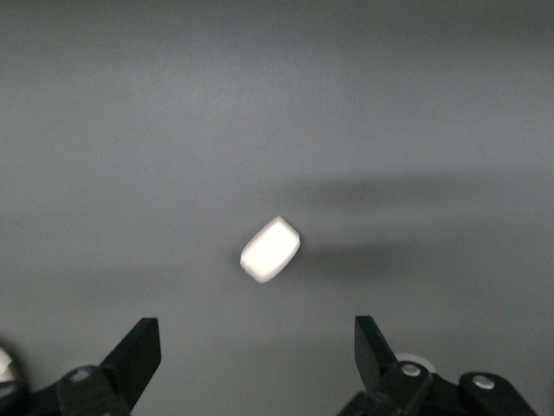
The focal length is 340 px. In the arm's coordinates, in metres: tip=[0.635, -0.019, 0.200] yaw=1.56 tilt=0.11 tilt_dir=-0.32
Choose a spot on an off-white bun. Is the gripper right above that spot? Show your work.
Off-white bun: at (271, 249)
Going straight down, the gripper lands at: (275, 237)
Offset right in the picture ≈ -0.005 m
Offset up in the picture ≈ -0.012 m
Picture right, in the arm's axes = (cos(yaw), sin(yaw)) = (cos(1.56), sin(1.56)) = (0.011, 1.000)
Picture up, in the arm's axes = (-sin(yaw), cos(yaw)) = (-1.000, 0.011)
Move = offset right × picture right + offset up × picture up = -0.005 × (0.011, 1.000) + (-0.012) × (-1.000, 0.011) = (0.012, -0.005) m
Goal = tip + move = (0.635, -0.019) + (0.012, -0.005) = (0.647, -0.024) m
Length of the move = √(0.012² + (-0.005)²) = 0.013 m
Lined up (within 0.02 m)? 0.013 < 0.02, so yes
